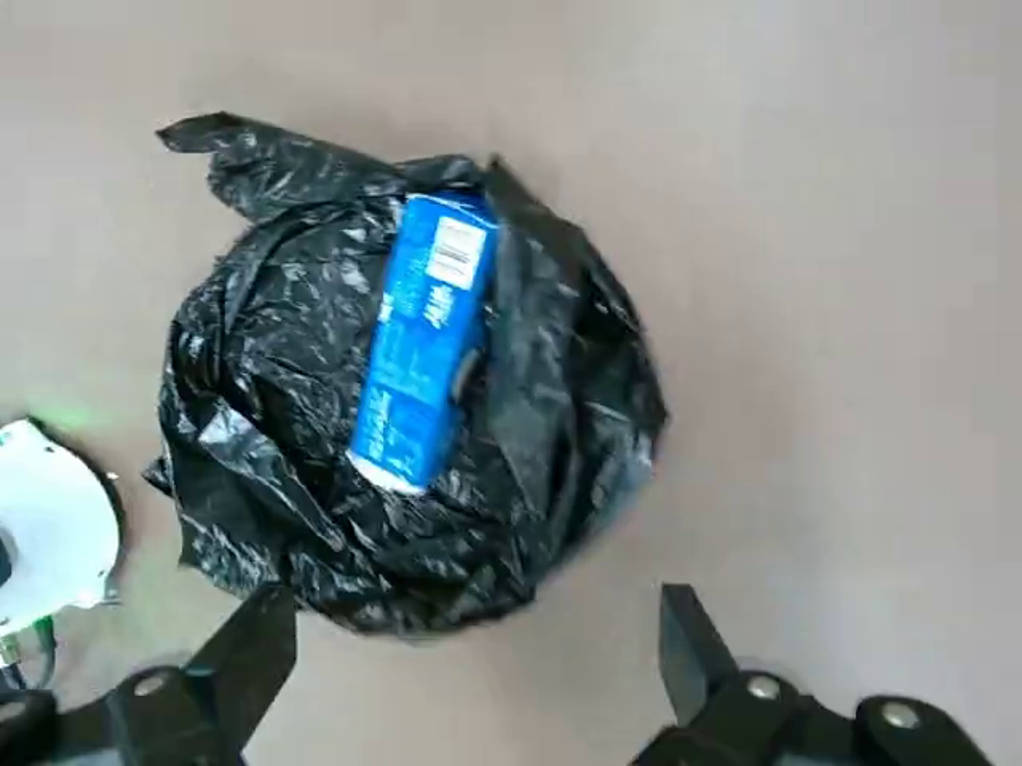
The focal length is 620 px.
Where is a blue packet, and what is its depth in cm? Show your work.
Position in the image: (427, 335)
Opposite edges: (394, 491), (458, 196)
Size in the image = sqrt((458 - 394)^2 + (491 - 196)^2) = 302 px
Real size: about 18.8 cm
Depth = focal length * real size / size in the image = 620 * 18.8 / 302 = 38.6 cm
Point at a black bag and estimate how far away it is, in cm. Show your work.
Position in the image: (267, 347)
Opposite edges: (400, 632), (417, 160)
Size in the image = sqrt((417 - 400)^2 + (632 - 160)^2) = 472 px
Real size: about 32.2 cm
Depth = focal length * real size / size in the image = 620 * 32.2 / 472 = 42.3 cm
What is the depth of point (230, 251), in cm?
45.2
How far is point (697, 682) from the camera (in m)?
0.11
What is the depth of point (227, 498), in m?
0.46
